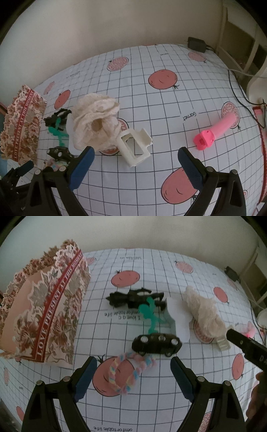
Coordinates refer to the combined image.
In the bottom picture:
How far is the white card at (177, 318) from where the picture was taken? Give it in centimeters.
~16.8 cm
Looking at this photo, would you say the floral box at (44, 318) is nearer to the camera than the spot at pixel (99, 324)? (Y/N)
Y
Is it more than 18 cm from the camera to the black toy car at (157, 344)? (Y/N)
N
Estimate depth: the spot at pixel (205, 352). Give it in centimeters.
~16.4 cm
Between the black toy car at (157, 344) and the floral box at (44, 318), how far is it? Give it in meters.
~0.155 m
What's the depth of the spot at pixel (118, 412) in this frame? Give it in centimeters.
~12.1 cm
